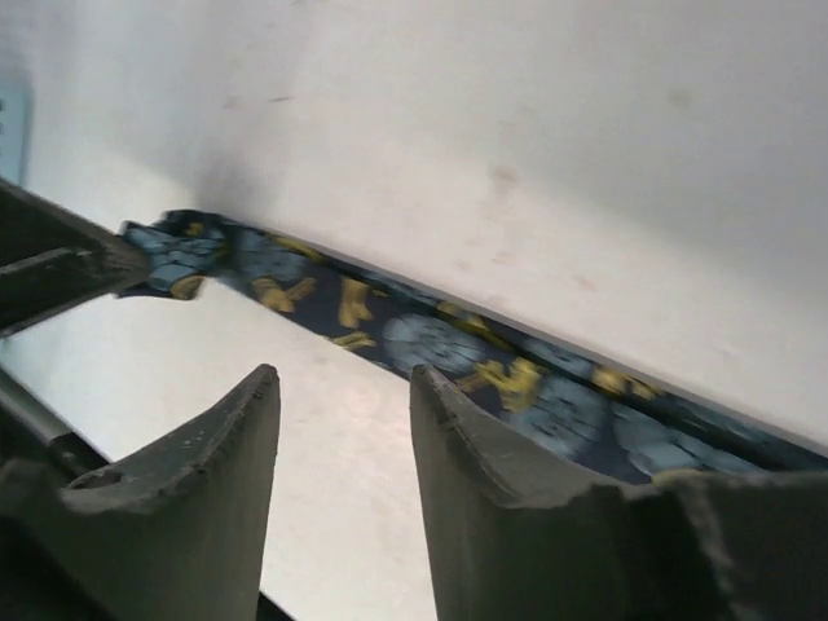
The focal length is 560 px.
Prompt: How far forward of the tool tip is the fabric located at (604, 419), along the tool axis, in cm? Roughly is fine. Reply in plain English.
Response: For the fingertips to be even with the fabric located at (604, 419), the arm must advance 3 centimeters.

Prompt: Q: lateral offset of the fabric located at (604, 419) from the end effector's fingertips. Give it in cm. Roughly is fine. Reply in plain English.
Response: The TCP must translate sideways to align with the fabric located at (604, 419), by 11 centimeters right.

